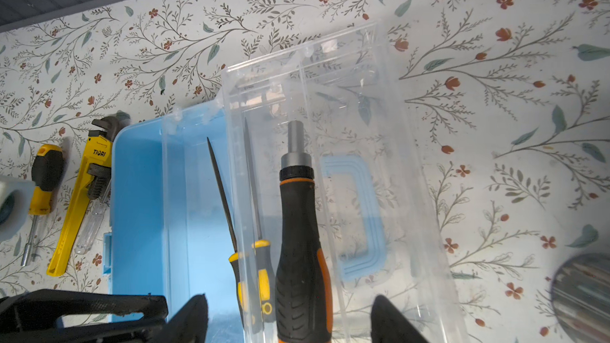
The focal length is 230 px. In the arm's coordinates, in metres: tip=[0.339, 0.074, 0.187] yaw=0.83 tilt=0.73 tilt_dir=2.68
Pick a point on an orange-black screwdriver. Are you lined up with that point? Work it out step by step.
Orange-black screwdriver: at (303, 262)
Going straight down, the gripper lands at: (302, 288)
Gap right in the picture ≈ 0.000 m
Gap up in the picture ≈ 0.013 m
Picture right, in the arm's axes = (cos(yaw), sin(yaw)) = (cos(0.83), sin(0.83)) = (0.675, 0.738)
Picture up, in the arm's axes = (-sin(yaw), cos(yaw)) = (-0.738, 0.675)
Move = gap right * picture right + gap up * picture up = 0.000 * (0.675, 0.738) + 0.013 * (-0.738, 0.675) = (-0.010, 0.009) m
Target = tip + move = (0.339, 0.074) + (-0.010, 0.009) = (0.329, 0.083) m
Length of the move = sqrt((-0.010)^2 + 0.009^2) = 0.013 m
Lined up (within 0.02 m)? 0.013 < 0.02, so yes
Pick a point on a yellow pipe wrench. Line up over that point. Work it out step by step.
Yellow pipe wrench: at (77, 199)
Going straight down, the gripper lands at: (302, 288)
Gap right in the picture ≈ -0.367 m
Gap up in the picture ≈ 0.082 m
Picture right, in the arm's axes = (cos(yaw), sin(yaw)) = (cos(0.83), sin(0.83)) = (0.675, 0.738)
Picture up, in the arm's axes = (-sin(yaw), cos(yaw)) = (-0.738, 0.675)
Move = gap right * picture right + gap up * picture up = -0.367 * (0.675, 0.738) + 0.082 * (-0.738, 0.675) = (-0.308, -0.215) m
Target = tip + move = (0.339, 0.074) + (-0.308, -0.215) = (0.031, -0.141) m
Length of the move = sqrt((-0.308)^2 + (-0.215)^2) = 0.376 m
Lined up already (within 0.02 m)? 0.376 >= 0.02, so no
